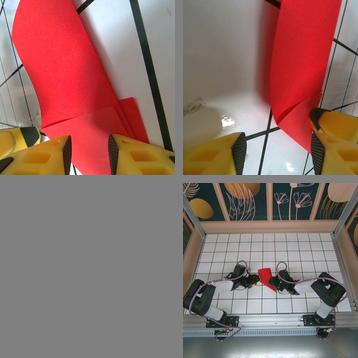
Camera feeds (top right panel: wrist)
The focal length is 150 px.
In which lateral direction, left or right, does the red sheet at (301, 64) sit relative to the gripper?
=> Right.
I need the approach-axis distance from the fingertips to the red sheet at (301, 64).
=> 6.1 centimeters.
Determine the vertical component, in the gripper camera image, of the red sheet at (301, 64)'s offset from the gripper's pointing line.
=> Up: 2.8 centimeters.
